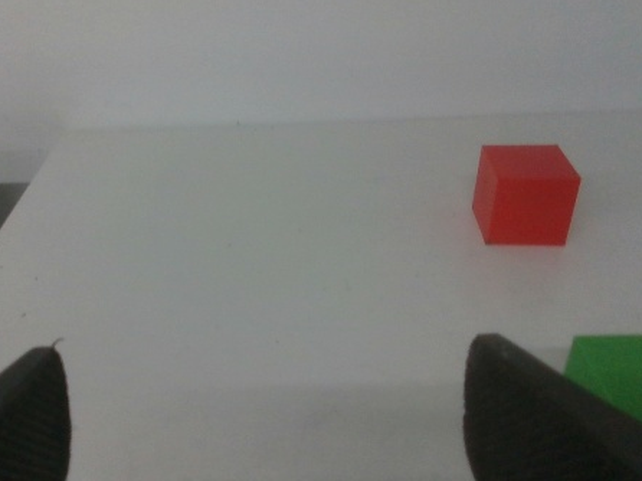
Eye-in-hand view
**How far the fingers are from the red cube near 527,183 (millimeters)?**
342 mm

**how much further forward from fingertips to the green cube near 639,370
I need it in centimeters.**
11.8 cm

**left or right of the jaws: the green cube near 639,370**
right

